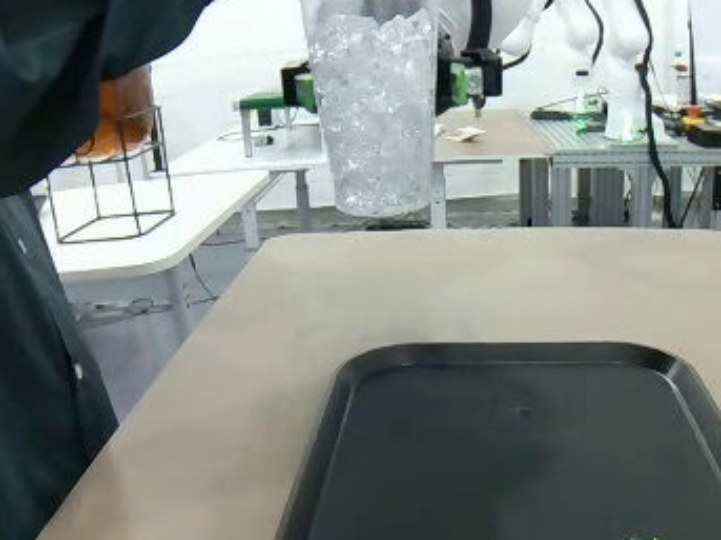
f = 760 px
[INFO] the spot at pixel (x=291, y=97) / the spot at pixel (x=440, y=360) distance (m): 1.96
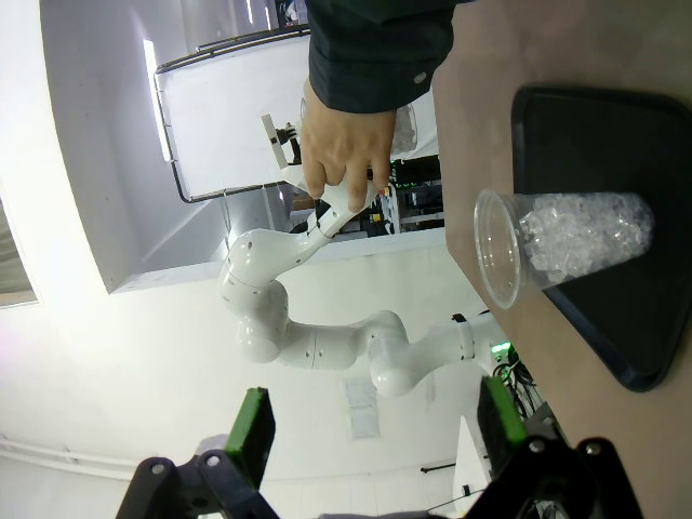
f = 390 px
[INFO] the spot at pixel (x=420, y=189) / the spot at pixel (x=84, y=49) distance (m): 2.87
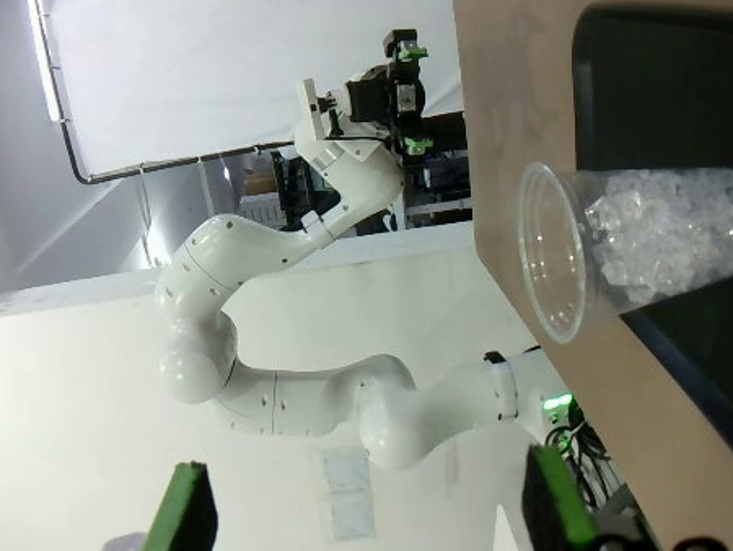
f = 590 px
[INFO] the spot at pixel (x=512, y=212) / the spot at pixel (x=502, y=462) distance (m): 1.96
